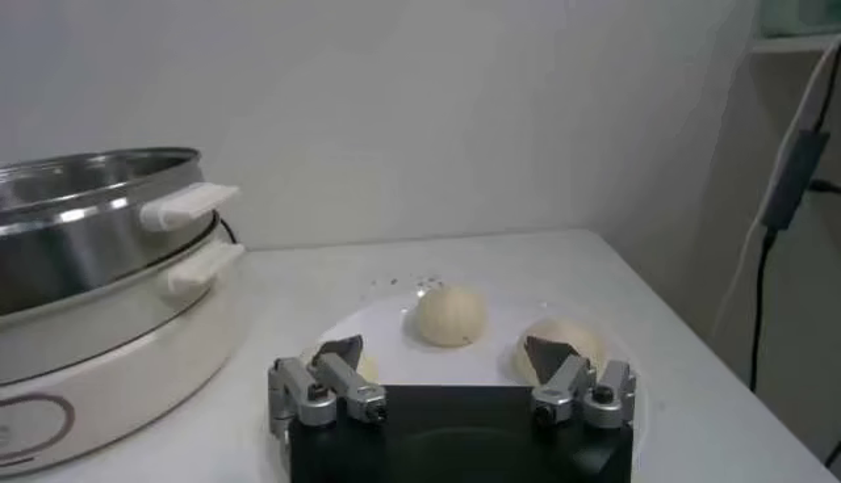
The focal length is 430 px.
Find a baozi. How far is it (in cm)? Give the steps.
Location: (451, 315)
Edges: (415, 316), (486, 316)
Size in the image = 486 - 415 = 71 px
Physical size ≈ 7.9 cm
Depth = focal length * physical size / size in the image = 430 * 7.9 / 71 = 47.8 cm
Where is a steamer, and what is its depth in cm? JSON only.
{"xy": [100, 210], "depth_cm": 31.8}
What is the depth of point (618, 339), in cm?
46.6
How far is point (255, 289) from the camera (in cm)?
62.8
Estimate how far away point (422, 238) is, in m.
0.757
